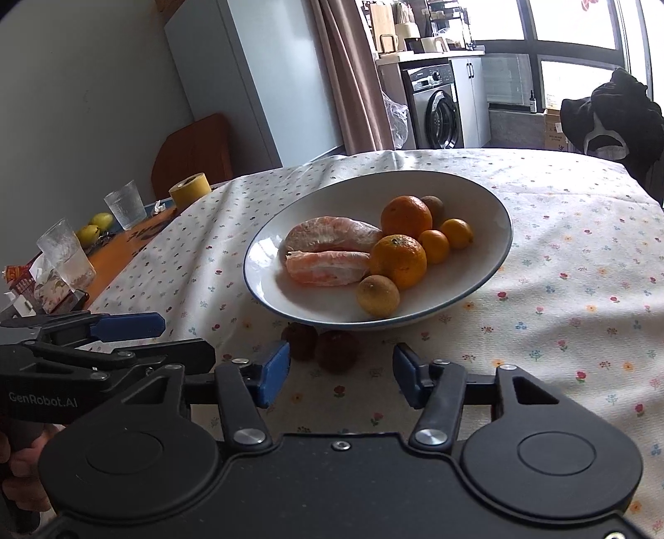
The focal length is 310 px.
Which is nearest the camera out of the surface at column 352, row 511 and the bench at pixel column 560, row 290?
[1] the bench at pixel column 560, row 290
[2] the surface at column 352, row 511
[2] the surface at column 352, row 511
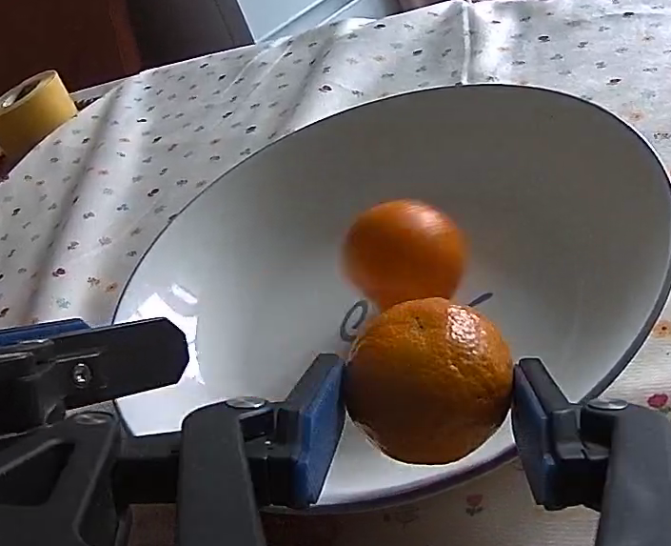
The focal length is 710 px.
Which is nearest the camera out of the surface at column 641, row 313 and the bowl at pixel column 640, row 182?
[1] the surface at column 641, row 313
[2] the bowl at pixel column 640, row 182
[1] the surface at column 641, row 313
